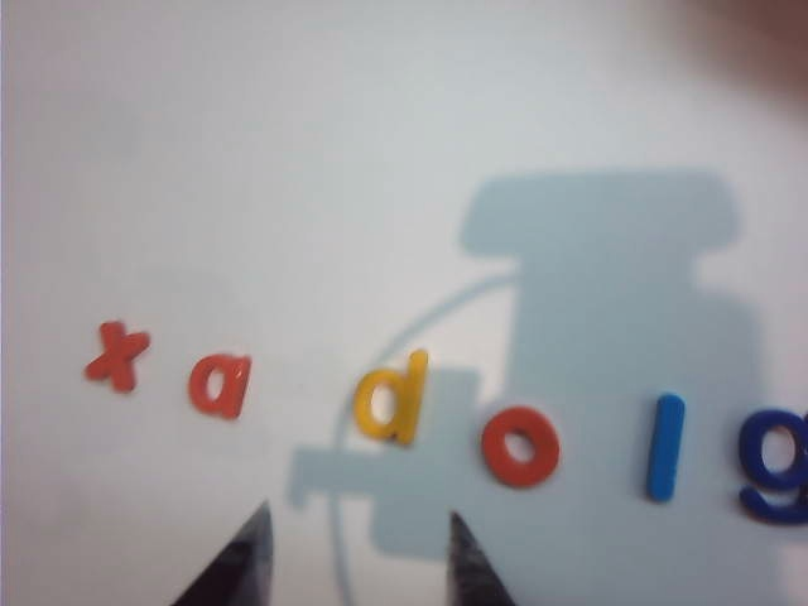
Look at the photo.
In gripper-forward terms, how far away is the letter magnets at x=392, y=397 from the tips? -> Roughly 92 mm
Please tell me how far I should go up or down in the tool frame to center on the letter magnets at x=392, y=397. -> Down by 52 mm
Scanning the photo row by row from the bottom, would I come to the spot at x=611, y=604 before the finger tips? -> Yes
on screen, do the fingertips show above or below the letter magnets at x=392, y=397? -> Below
